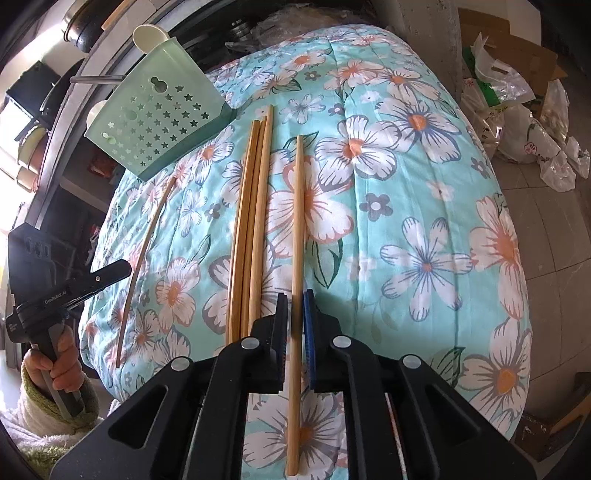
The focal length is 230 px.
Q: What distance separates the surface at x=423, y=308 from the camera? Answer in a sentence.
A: From the lens, the surface at x=423, y=308 is about 9.4 cm away.
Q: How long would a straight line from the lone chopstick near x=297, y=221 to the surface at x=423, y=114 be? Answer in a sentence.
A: The segment joining the lone chopstick near x=297, y=221 and the surface at x=423, y=114 has a length of 12.6 cm.
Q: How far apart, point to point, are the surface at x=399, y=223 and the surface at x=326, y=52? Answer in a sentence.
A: The surface at x=399, y=223 and the surface at x=326, y=52 are 26.9 cm apart.
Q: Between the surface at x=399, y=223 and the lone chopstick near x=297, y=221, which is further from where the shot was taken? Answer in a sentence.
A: Of the lone chopstick near x=297, y=221 and the surface at x=399, y=223, the more remote from the camera is the lone chopstick near x=297, y=221.
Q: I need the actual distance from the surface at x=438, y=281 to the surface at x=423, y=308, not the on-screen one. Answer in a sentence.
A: The surface at x=438, y=281 and the surface at x=423, y=308 sit about 1.5 cm from each other.
